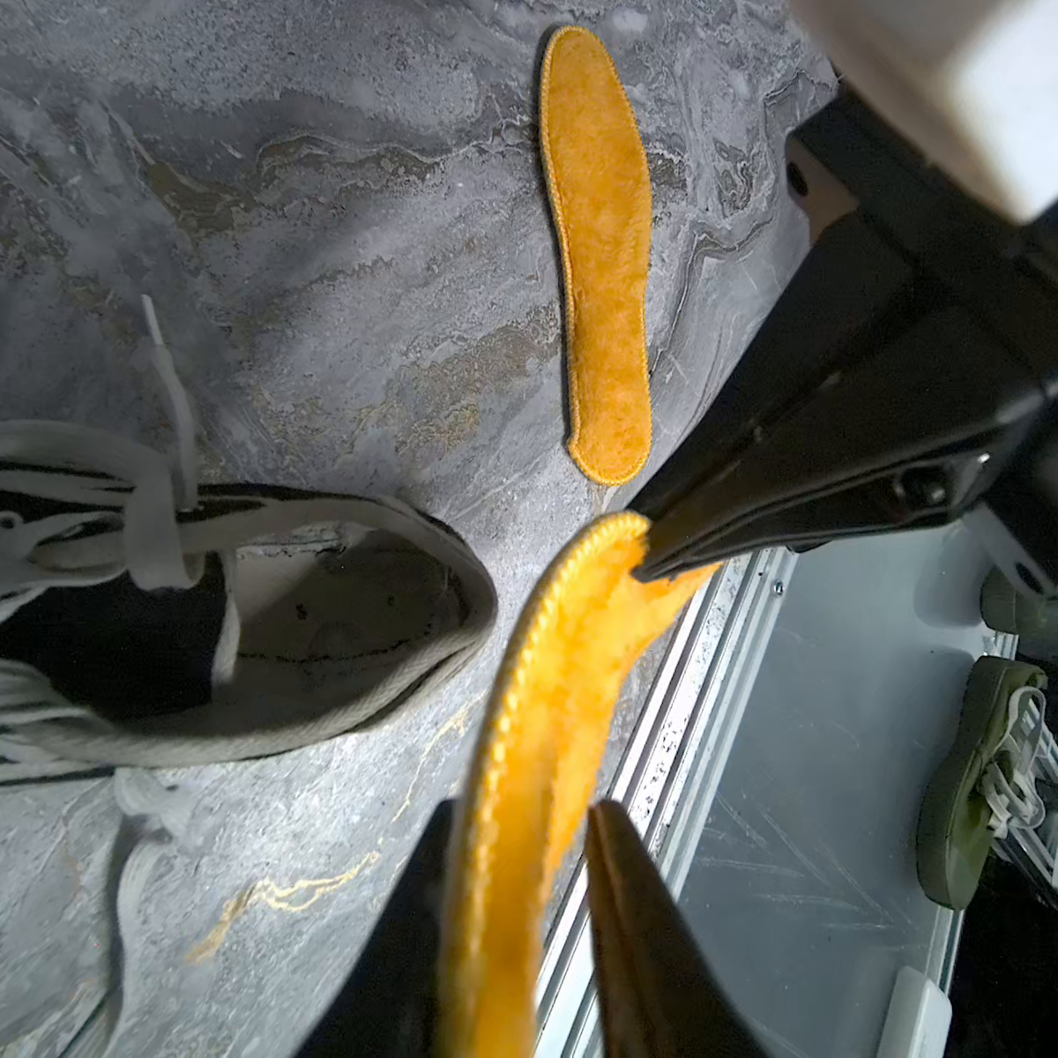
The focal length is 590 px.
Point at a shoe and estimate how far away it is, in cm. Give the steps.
Pixel: (982, 795)
Edges: (945, 906), (1036, 667)
Apparent size = sqrt((1036 - 945)**2 + (906 - 667)**2) = 256 px
Actual size ~ 23.3 cm
Depth = focal length * actual size / apparent size = 590 * 23.3 / 256 = 53.7 cm
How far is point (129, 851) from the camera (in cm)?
20.6
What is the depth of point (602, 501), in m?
0.339
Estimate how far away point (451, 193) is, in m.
0.282
